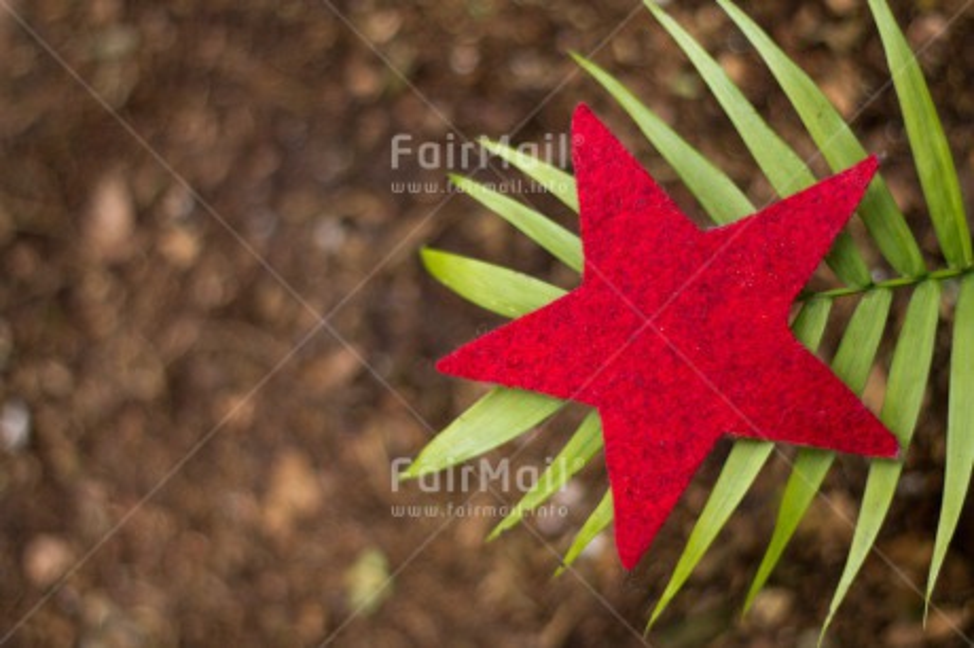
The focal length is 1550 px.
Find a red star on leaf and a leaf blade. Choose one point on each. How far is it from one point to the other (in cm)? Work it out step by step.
Red star on leaf: at (680, 331), depth ~ 34.1 cm
Leaf blade: at (898, 422), depth ~ 34.8 cm
Difference across the image ~ 5.4 cm
Depth difference = 34.8 - 34.1 = 0.7 cm
Distance = sqrt(difference across the image**2 + depth difference**2) = sqrt(5.4**2 + 0.7**2) = 5.4 cm
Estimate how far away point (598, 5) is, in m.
0.471
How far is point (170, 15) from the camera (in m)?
0.477
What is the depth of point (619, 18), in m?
0.471
